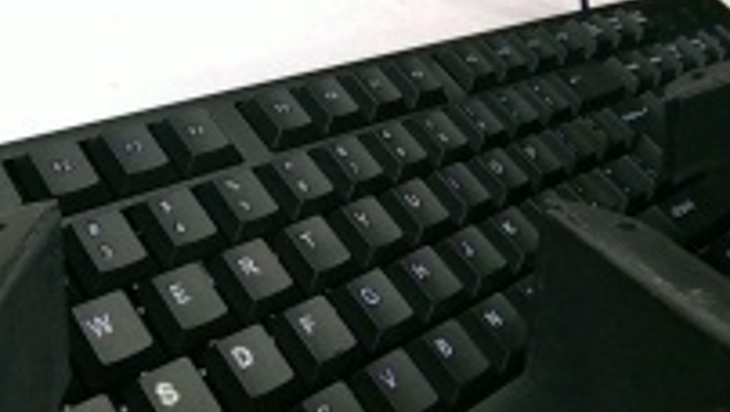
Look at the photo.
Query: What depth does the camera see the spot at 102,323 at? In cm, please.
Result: Close to 15.0 centimeters.
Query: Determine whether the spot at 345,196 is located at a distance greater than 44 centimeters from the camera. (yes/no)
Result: no
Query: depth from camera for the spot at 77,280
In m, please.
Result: It's about 0.158 meters away.
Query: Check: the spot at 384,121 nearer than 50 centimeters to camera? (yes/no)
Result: yes
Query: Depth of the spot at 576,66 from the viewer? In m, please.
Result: The spot at 576,66 sits about 0.305 meters away.
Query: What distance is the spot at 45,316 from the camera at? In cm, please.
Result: It's 8.9 centimeters away.
